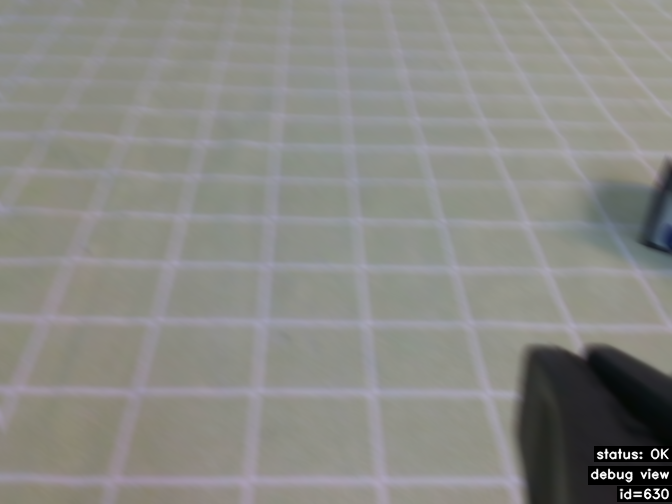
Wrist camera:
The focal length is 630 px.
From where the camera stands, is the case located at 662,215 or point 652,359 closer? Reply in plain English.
Of point 652,359 and the case located at 662,215, the one nearer the lens is point 652,359.
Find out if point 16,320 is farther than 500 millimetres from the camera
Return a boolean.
False
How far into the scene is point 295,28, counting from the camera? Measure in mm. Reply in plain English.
Point 295,28 has a depth from the camera of 579 millimetres.
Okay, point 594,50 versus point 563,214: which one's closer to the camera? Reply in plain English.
Comparing point 594,50 with point 563,214, the nearer to the camera is point 563,214.
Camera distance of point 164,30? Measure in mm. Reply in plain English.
The distance from the camera to point 164,30 is 560 millimetres.
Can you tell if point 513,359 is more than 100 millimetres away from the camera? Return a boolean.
True
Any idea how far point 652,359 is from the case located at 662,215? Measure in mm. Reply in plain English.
The distance separating point 652,359 and the case located at 662,215 is roughly 100 millimetres.
